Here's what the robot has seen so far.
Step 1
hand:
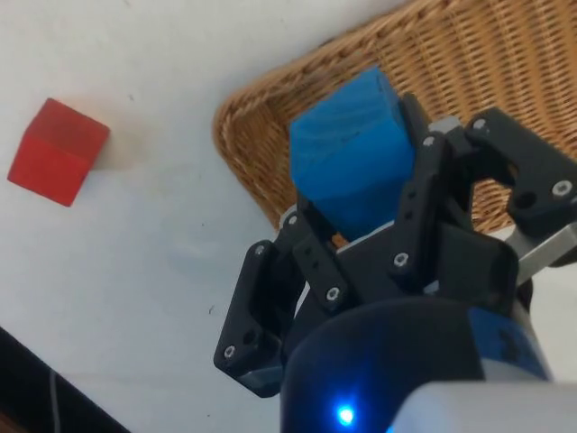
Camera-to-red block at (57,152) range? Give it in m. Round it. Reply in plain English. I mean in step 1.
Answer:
0.38 metres.
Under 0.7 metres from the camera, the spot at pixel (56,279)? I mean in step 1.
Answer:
yes
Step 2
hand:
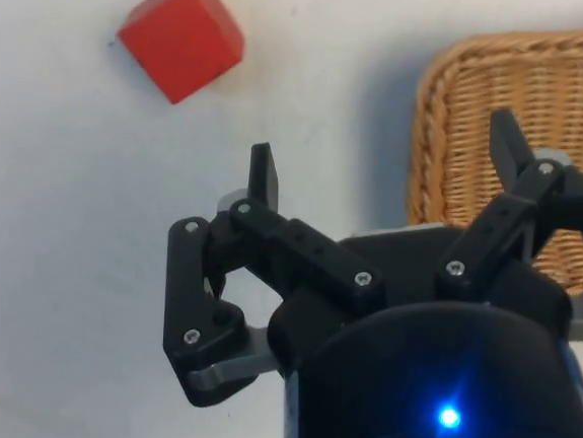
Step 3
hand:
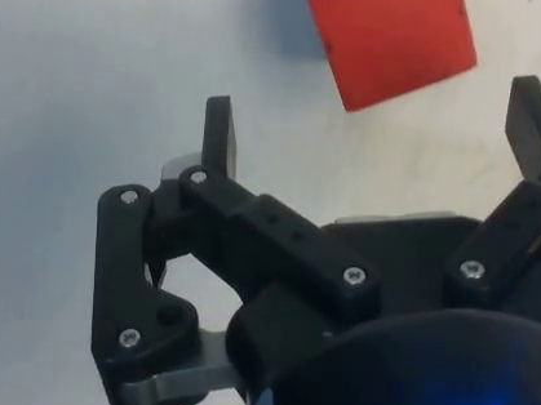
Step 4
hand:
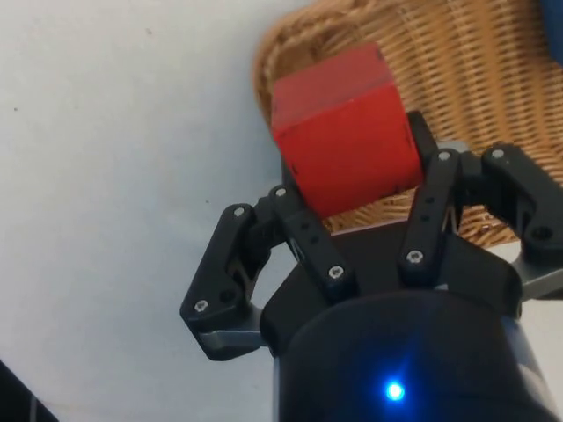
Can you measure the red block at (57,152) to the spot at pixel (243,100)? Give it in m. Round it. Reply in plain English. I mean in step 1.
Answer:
About 0.14 metres apart.
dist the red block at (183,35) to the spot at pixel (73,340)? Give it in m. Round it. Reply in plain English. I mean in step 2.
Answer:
The distance is about 0.29 metres.
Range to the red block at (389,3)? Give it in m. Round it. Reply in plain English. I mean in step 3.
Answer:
Depth: 0.27 metres.
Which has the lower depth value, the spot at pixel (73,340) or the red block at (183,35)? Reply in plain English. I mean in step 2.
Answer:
The red block at (183,35) is closer to the camera.
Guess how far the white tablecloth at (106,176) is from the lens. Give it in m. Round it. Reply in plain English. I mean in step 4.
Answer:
The white tablecloth at (106,176) sits about 0.40 metres away.
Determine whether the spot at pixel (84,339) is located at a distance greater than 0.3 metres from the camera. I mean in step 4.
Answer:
yes
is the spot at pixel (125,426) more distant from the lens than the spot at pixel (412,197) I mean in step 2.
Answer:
yes
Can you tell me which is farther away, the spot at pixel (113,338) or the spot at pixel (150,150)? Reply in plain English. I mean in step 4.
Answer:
I think the spot at pixel (113,338).
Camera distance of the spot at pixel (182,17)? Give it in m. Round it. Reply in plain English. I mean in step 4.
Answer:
I'd say 0.33 metres.
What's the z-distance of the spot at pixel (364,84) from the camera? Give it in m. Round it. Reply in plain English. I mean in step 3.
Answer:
About 0.29 metres.
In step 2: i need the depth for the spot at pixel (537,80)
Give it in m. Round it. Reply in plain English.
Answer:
I'd say 0.39 metres.
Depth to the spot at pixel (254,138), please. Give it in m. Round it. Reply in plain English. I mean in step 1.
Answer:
Maybe 0.38 metres.
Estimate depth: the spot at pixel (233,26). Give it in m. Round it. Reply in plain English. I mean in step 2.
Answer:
About 0.37 metres.
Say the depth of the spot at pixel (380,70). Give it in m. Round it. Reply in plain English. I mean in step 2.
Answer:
About 0.40 metres.
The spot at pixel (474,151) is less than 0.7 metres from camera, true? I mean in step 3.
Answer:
yes
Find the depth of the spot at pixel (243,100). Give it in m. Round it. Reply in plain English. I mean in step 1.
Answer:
Somewhere near 0.34 metres.
